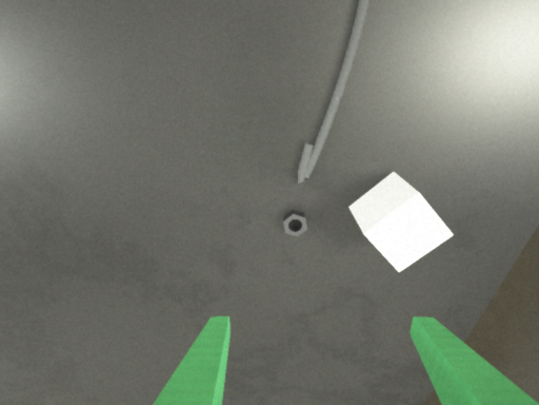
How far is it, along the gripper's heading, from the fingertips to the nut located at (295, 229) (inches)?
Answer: 4.6 in.
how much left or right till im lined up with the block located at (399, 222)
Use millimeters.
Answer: 59 mm right.
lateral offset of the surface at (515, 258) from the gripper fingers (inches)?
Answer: 6.8 in right.
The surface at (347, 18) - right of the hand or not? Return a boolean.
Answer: True
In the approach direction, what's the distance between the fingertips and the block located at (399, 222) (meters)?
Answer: 0.078 m.
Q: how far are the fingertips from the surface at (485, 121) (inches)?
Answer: 7.1 in.
